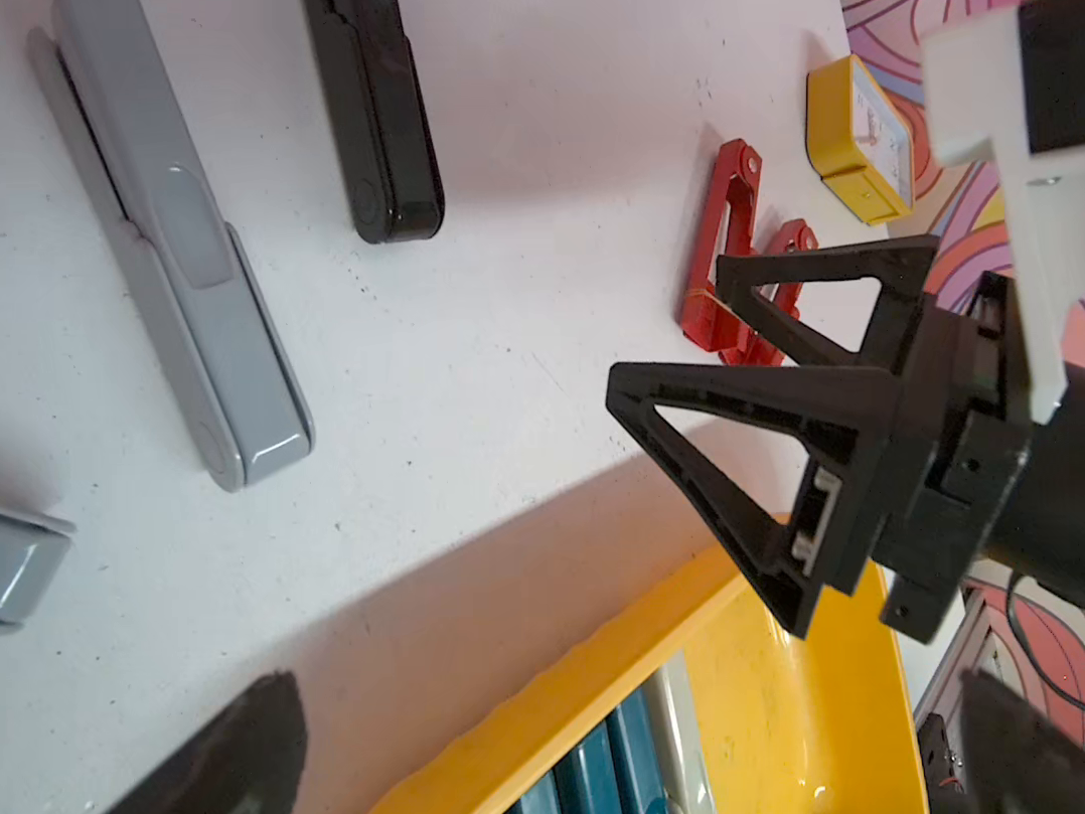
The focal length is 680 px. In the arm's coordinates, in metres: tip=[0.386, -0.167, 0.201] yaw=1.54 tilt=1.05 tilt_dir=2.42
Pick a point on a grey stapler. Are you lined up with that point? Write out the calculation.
Grey stapler: at (105, 80)
Where the gripper would land if lowered straight down: (193, 610)
Offset right in the picture ≈ -0.051 m
Offset up in the picture ≈ 0.137 m
Picture right, in the arm's axes = (cos(yaw), sin(yaw)) = (cos(1.54), sin(1.54)) = (0.031, 1.000)
Picture up, in the arm's axes = (-sin(yaw), cos(yaw)) = (-1.000, 0.031)
Move = offset right × picture right + offset up × picture up = -0.051 × (0.031, 1.000) + 0.137 × (-1.000, 0.031) = (-0.139, -0.047) m
Goal = tip + move = (0.386, -0.167) + (-0.139, -0.047) = (0.247, -0.214) m
Length of the move = √((-0.139)² + (-0.047)²) = 0.147 m
Lined up (within 0.02 m)? 0.147 ≥ 0.02, so no
